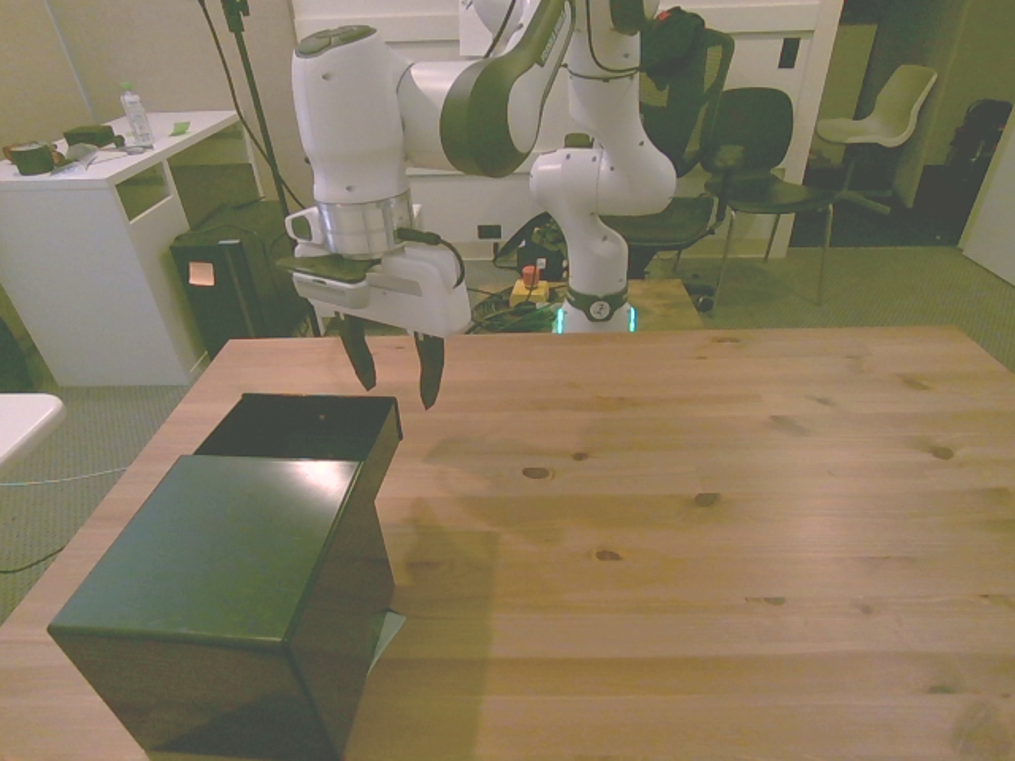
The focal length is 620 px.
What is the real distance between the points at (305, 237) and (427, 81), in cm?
18.1
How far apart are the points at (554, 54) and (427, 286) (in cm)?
26.1
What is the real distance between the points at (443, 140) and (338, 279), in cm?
17.3
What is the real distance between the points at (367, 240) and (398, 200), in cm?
4.5
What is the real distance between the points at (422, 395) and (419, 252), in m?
0.154
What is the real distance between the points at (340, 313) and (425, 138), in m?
0.203
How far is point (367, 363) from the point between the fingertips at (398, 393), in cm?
4.9
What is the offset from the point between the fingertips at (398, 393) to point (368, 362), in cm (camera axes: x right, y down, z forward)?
-3.4, -3.5, 0.7
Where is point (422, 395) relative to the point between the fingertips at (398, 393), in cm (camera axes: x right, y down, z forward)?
3.1, 0.1, -4.0
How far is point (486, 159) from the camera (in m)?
0.541
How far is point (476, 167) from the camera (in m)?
0.549
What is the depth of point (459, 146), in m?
0.539
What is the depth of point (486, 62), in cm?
52.5
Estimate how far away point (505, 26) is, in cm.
66.9
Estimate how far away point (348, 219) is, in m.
0.539
